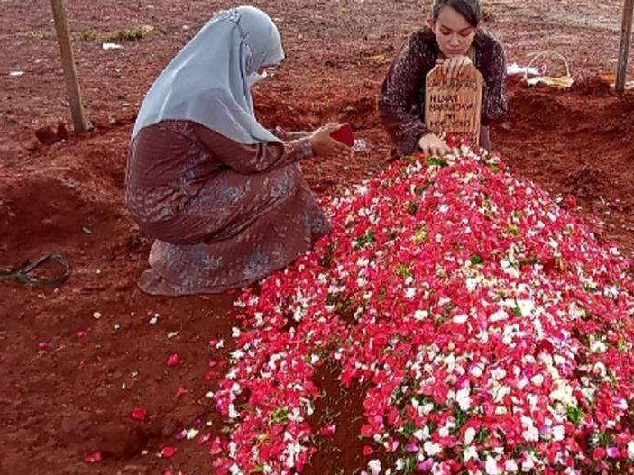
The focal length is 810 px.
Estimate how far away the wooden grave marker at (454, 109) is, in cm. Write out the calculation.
Edges: (471, 63), (472, 144)
True size parallel to the image plane ~ 32.6 cm
Size in pixels = sqrt((472 - 471)**2 + (144 - 63)**2) = 81 px
Distance = focal length * true size / size in pixels = 810 * 32.6 / 81 = 326.0 cm
